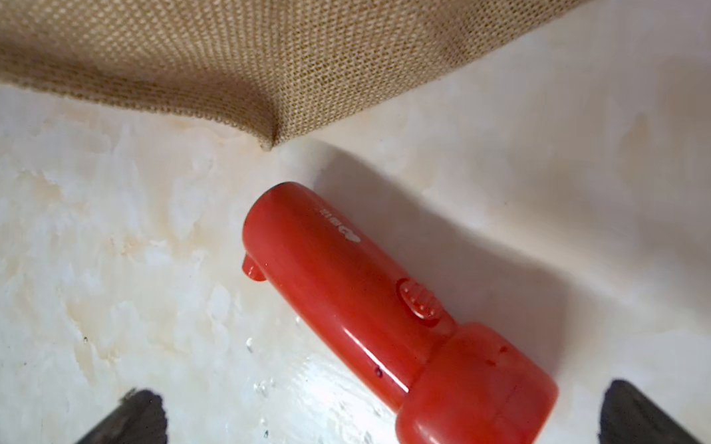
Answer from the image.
Tell me how far into the scene pixel x=187, y=163 sits, measured from the camera.
A) 44 centimeters
B) 25 centimeters
B)

Is pixel x=64, y=278 more than 20 centimeters from where the picture was taken?
A) Yes
B) No
A)

Tell me how far into the scene pixel x=623, y=292 sits, measured from the camera.
A) 29 centimeters
B) 14 centimeters
B)

Find the depth of pixel x=354, y=56.
A) 15 centimeters
B) 8 centimeters
A)

